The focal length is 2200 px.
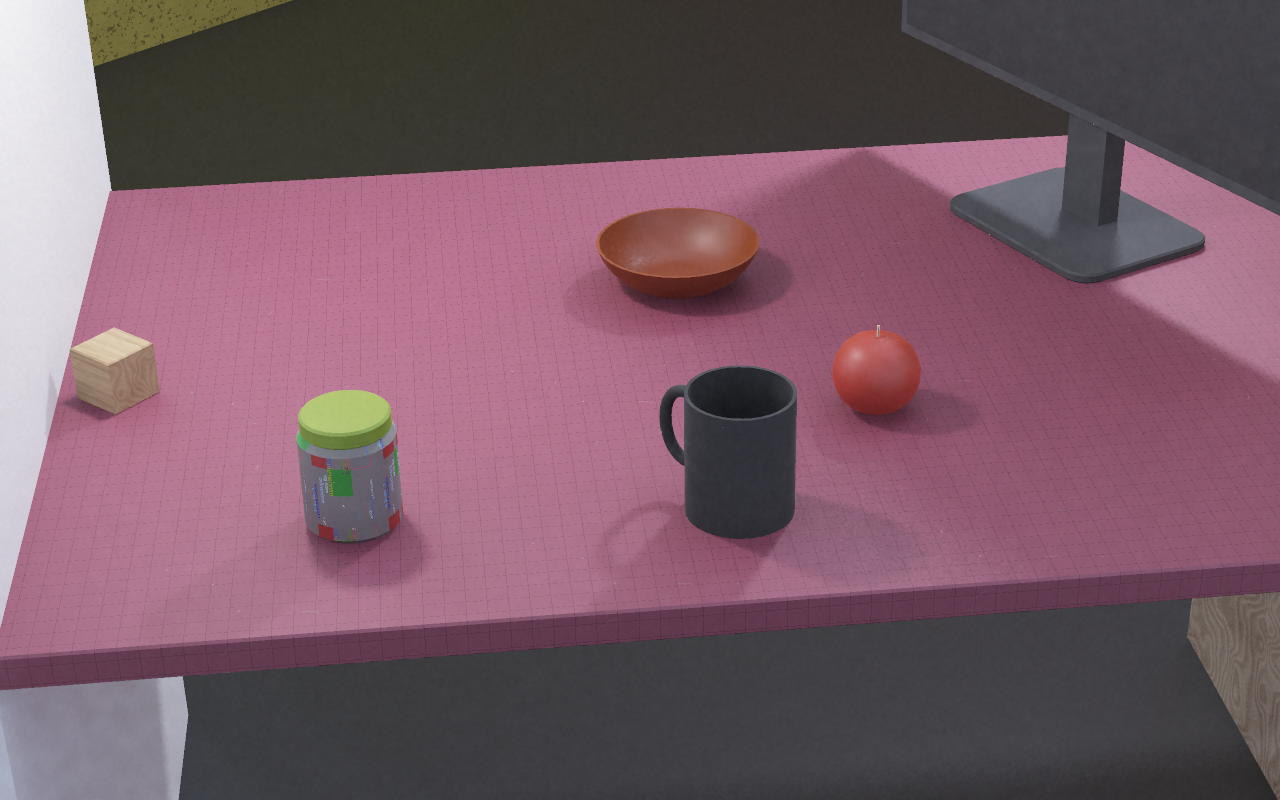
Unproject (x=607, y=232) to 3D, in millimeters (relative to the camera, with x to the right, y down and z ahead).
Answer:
(-31, -161, 2117)

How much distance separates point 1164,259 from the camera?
2.125m

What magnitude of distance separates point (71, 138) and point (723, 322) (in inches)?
25.43

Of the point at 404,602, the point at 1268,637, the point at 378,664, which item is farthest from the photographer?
the point at 378,664

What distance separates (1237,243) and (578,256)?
0.647 meters

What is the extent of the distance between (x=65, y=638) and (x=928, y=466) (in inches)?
27.36

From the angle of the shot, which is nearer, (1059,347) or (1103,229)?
(1059,347)

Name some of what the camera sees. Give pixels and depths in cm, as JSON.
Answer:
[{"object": "jar", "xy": [349, 466], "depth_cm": 167.8}, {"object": "cube", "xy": [114, 370], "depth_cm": 188.5}]

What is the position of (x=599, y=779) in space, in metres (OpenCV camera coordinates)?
(-0.047, 0.440, 2.553)

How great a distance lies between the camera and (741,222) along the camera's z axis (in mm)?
2124

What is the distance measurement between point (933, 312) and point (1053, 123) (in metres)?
2.312

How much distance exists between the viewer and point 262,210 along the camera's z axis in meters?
2.270

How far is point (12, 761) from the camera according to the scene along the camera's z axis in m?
1.639

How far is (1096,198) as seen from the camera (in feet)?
7.119

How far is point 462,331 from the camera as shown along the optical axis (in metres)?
2.028

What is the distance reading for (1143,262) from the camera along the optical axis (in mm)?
2112

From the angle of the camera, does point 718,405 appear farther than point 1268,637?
No

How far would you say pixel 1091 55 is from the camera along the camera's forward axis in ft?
6.905
